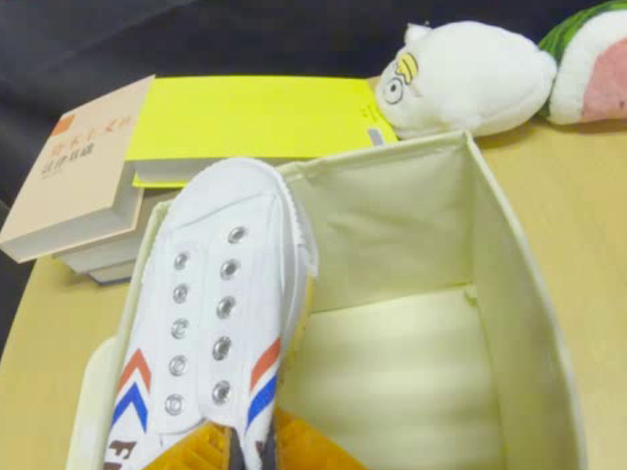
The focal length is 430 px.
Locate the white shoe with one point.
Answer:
[215, 300]

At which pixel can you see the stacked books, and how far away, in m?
[81,186], 0.367 m

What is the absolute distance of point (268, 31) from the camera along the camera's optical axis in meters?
0.560

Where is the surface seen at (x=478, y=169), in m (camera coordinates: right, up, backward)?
(0.087, 0.039, -0.212)

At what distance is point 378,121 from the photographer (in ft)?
1.474

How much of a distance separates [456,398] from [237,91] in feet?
1.315

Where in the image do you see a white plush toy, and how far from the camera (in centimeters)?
[469, 79], 37.2 centimeters

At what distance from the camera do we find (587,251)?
322 millimetres

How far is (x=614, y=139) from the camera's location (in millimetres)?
390

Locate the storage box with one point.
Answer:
(523, 340)

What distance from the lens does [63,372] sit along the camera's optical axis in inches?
14.35

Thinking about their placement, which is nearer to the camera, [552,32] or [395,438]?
[395,438]

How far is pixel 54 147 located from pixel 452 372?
0.505 metres

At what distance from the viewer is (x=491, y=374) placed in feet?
0.899

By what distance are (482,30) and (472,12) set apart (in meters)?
0.227

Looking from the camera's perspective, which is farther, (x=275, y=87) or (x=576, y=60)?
(x=275, y=87)

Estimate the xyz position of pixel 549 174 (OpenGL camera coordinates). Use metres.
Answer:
(0.245, 0.071, -0.391)

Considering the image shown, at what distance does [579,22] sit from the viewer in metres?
0.357

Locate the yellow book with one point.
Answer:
(255, 115)

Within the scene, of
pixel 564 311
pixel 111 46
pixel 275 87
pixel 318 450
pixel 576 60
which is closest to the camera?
pixel 318 450

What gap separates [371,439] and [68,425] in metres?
0.273

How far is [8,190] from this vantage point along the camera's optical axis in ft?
2.343
